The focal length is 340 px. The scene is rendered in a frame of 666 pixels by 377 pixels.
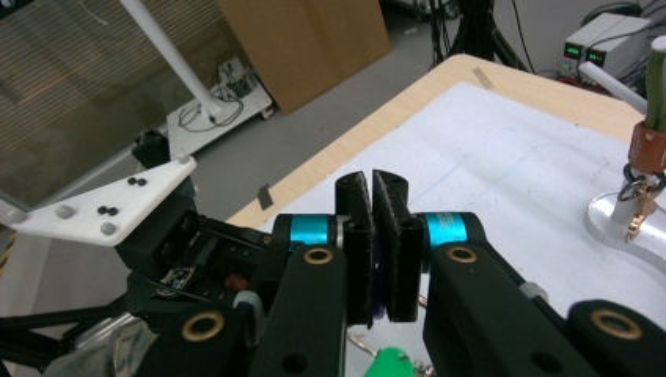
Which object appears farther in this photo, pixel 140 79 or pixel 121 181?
pixel 140 79

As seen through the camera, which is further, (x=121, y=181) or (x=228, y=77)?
(x=228, y=77)

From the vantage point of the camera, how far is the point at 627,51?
1184mm

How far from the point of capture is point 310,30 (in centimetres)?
171.2

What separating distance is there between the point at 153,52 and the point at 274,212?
2059 mm

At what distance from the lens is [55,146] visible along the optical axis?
2.166 metres

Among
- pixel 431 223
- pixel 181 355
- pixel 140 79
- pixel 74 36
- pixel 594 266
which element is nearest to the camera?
pixel 181 355

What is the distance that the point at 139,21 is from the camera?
1.653 meters

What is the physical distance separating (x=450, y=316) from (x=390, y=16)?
250.5cm

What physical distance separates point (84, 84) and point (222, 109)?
83.0 centimetres

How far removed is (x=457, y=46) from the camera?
4.275 feet

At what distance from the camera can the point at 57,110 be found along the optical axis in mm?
2054

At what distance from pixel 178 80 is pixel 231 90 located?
41.5 centimetres

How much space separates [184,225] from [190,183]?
2.6 cm

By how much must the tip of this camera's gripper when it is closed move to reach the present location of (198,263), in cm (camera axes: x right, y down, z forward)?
(-8.9, 3.8, 9.1)

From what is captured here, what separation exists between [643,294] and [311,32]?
67.78 inches

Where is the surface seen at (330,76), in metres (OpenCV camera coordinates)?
(-0.013, -0.623, 1.906)

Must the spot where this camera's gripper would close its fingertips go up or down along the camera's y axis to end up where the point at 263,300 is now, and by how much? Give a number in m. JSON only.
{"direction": "down", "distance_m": 0.017}

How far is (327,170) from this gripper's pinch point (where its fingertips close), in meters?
0.447

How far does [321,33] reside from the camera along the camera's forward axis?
1.744 metres

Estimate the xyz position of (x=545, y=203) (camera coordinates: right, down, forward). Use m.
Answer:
(0.229, 0.017, 0.365)

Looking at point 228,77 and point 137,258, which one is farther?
point 228,77

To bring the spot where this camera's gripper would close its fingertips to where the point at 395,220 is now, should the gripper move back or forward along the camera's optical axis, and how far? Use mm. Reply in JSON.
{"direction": "back", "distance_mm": 31}

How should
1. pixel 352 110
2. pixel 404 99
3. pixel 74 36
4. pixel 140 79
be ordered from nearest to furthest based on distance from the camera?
pixel 404 99
pixel 352 110
pixel 74 36
pixel 140 79

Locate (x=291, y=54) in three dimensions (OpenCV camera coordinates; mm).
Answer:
(-212, -682, 1741)

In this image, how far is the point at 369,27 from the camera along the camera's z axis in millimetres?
1837

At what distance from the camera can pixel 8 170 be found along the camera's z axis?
2.128 meters
